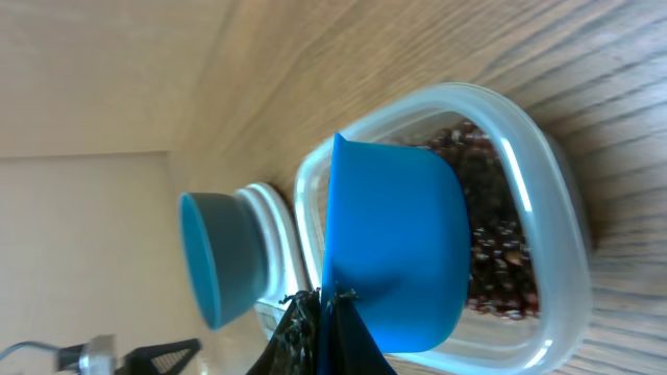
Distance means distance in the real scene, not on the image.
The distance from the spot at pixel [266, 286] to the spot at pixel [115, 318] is 886 mm.
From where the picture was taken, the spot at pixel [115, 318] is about 1010 mm away.
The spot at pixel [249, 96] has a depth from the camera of 468 mm.
